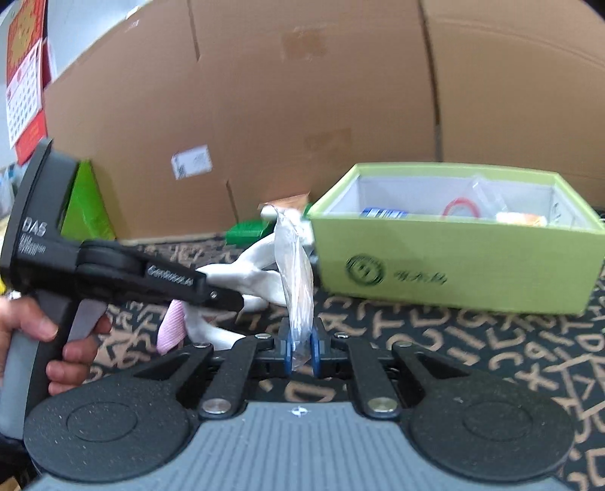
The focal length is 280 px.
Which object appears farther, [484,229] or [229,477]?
[484,229]

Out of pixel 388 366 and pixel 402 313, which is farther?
pixel 402 313

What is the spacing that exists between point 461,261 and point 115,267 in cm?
22.6

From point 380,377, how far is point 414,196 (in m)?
0.307

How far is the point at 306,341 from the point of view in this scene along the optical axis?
0.114 metres

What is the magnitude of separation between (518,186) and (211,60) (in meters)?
0.456

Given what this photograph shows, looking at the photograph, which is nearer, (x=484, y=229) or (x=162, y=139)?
(x=484, y=229)

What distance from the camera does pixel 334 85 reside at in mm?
332

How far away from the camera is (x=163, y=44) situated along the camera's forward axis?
1.079 ft

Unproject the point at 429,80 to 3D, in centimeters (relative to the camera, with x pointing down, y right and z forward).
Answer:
(-22.5, 17.6, 29.4)

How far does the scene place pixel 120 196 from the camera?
1.632 feet

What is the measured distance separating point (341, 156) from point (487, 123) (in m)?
0.223

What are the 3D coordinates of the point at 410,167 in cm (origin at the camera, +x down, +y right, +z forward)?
(-9.9, 13.8, 31.4)

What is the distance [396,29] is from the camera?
26.8 centimetres

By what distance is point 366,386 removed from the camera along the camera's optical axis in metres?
0.060

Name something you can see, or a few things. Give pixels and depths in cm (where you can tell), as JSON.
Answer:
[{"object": "glove", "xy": [257, 276]}, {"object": "clear plastic bag", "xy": [295, 264]}, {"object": "open green box", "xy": [454, 264], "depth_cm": 19.5}, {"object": "big cardboard wall", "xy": [303, 113], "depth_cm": 36.2}]

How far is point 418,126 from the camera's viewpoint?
332 millimetres

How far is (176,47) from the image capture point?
33.1cm
